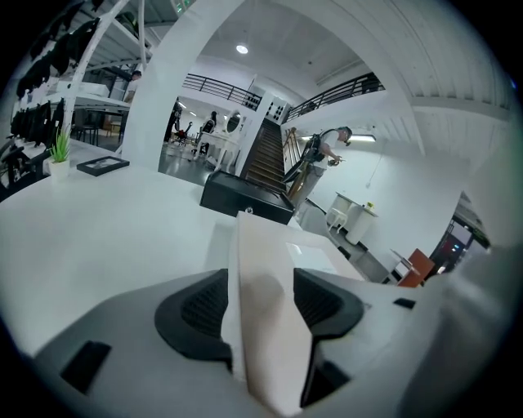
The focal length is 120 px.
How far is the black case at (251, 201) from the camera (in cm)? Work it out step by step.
Actual size: about 24.4 cm
Endpoints: (204, 186), (292, 215)
Size in the image = sqrt((292 - 204)^2 + (215 - 186)^2) = 93 px
Distance from the camera = focal length * actual size / size in the image = 120 * 24.4 / 93 = 31.5 cm
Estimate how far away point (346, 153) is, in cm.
318.2
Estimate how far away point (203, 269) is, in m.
0.17
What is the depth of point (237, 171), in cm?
278.0
